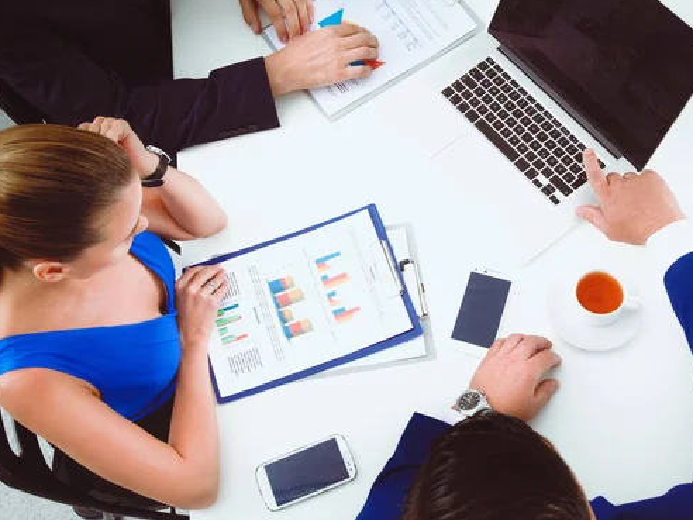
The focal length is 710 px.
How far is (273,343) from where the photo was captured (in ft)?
3.78

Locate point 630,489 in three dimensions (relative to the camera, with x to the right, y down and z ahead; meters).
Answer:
(0.41, 0.33, 1.01)

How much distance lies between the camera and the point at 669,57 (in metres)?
1.00

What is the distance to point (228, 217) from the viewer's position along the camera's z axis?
1262 mm

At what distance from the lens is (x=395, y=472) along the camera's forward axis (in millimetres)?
1006

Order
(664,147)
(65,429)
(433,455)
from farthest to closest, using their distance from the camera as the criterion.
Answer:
(664,147) → (65,429) → (433,455)

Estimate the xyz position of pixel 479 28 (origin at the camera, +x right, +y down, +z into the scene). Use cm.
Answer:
(25, -44, 134)

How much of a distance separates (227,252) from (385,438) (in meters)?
0.42

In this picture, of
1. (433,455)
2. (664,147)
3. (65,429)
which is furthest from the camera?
(664,147)

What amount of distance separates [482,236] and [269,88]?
472mm

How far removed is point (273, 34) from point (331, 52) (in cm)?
18

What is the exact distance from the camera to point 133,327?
112cm

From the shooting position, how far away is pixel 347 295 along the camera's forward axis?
117cm

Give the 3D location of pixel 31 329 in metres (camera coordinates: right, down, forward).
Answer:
(-0.46, 0.10, 1.05)

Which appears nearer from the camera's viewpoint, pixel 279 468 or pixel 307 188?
pixel 279 468

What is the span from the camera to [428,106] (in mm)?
1295

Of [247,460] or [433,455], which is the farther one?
[247,460]

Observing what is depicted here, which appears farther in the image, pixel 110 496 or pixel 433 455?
pixel 110 496

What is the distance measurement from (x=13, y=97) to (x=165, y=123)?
29 cm

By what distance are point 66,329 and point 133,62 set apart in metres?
0.68

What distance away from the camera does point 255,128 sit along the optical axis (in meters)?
1.32

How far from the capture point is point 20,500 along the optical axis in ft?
6.25

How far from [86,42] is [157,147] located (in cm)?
28
